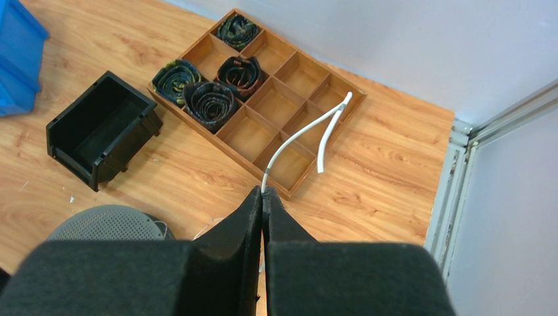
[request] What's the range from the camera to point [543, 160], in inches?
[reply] Point [543, 160] appears at a camera distance of 17.3 in.
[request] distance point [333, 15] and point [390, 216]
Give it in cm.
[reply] As the crow flies, point [333, 15] to point [390, 216] is 38.9 cm.
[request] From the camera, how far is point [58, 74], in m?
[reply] Measured from the camera, point [58, 74] is 0.594 m away.
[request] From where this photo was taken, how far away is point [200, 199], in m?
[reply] Along the camera's viewing axis, point [200, 199] is 0.520 m out.
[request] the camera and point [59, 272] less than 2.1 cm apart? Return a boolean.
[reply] false
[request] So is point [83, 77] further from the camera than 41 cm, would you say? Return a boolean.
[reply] true
